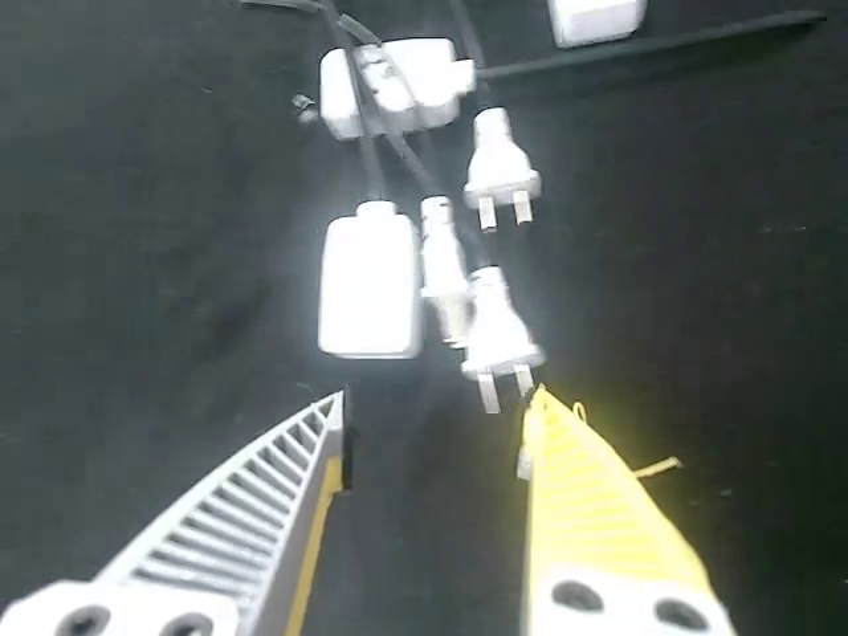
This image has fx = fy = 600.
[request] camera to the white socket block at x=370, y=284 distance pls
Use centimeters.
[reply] Somewhere near 20.0 centimeters.
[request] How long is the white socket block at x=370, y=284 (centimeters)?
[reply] That's around 5.4 centimeters.
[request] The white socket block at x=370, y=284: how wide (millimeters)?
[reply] 34 millimeters or so.
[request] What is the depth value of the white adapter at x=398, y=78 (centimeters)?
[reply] The white adapter at x=398, y=78 sits about 22.1 centimeters away.
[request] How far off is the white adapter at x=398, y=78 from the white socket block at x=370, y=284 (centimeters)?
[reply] roughly 7.9 centimeters
